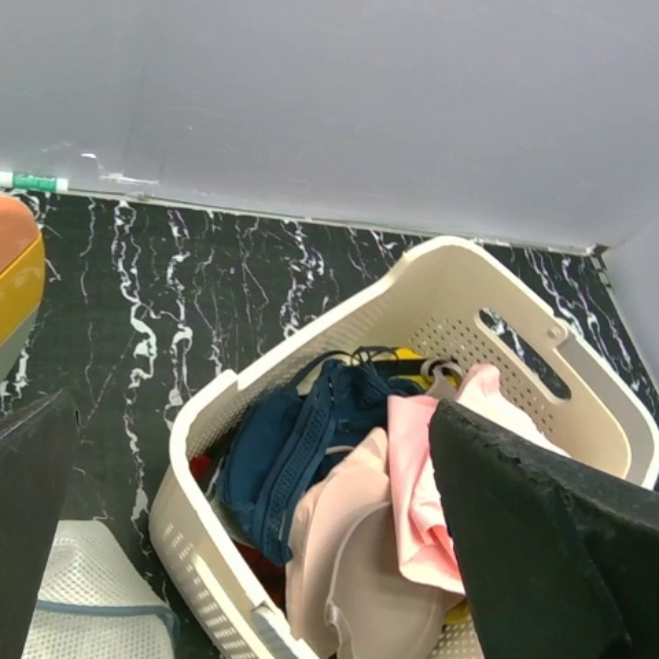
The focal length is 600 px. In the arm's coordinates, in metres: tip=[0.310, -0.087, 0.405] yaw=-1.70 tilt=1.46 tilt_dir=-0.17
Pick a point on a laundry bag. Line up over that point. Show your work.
Laundry bag: at (100, 618)
Where the gripper would land: (101, 606)
Offset right in the image: about 0.002 m
Offset up in the image: about -0.007 m
Image right, in the arm's axes = (cos(yaw), sin(yaw)) = (cos(-1.70), sin(-1.70)) = (-0.129, -0.992)
Image up, in the arm's axes = (-sin(yaw), cos(yaw)) = (0.992, -0.129)
Move = offset right * image right + offset up * image up = 0.002 * (-0.129, -0.992) + (-0.007) * (0.992, -0.129) = (-0.007, -0.001) m
New position = tip + move = (0.310, -0.087) + (-0.007, -0.001) = (0.303, -0.088) m
Length of the move = sqrt((-0.007)^2 + (-0.001)^2) = 0.007 m
Lined up already (within 0.02 m)? 0.007 < 0.02, so yes
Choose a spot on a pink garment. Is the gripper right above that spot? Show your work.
Pink garment: at (429, 566)
Where the gripper would land: (101, 606)
Offset right in the image: about 0.223 m
Offset up in the image: about 0.028 m
Image right, in the arm's axes = (cos(yaw), sin(yaw)) = (cos(-1.70), sin(-1.70)) = (-0.129, -0.992)
Image up, in the arm's axes = (-sin(yaw), cos(yaw)) = (0.992, -0.129)
Move = offset right * image right + offset up * image up = 0.223 * (-0.129, -0.992) + 0.028 * (0.992, -0.129) = (-0.001, -0.225) m
New position = tip + move = (0.310, -0.087) + (-0.001, -0.225) = (0.309, -0.312) m
Length of the move = sqrt((-0.001)^2 + (-0.225)^2) = 0.225 m
Lined up (within 0.02 m)? 0.225 >= 0.02, so no
